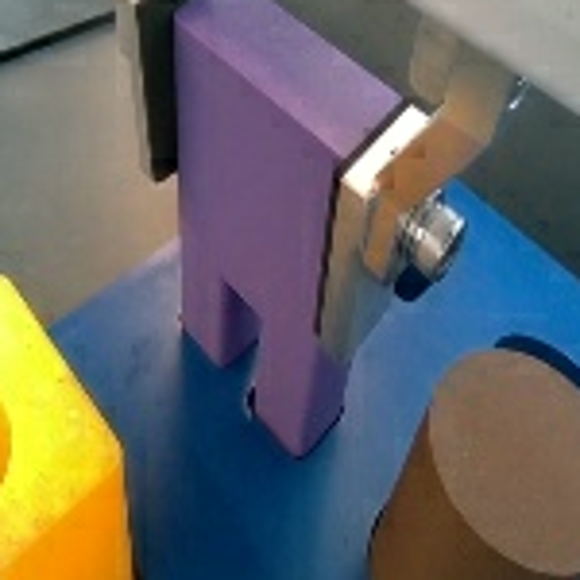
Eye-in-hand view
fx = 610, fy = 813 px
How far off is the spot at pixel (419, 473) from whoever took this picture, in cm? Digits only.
12.8

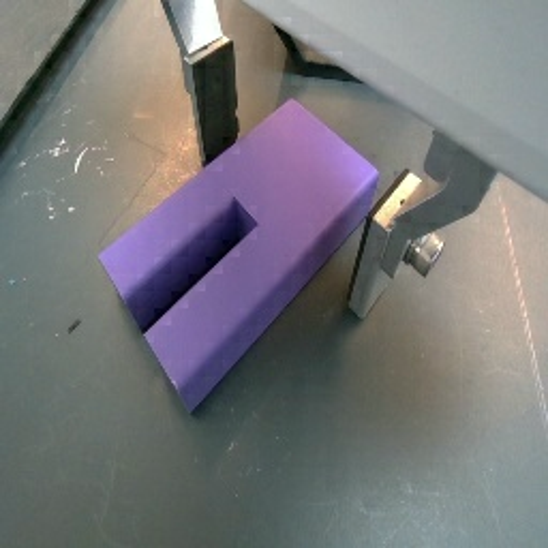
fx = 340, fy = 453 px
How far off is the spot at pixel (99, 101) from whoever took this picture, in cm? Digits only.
19.1

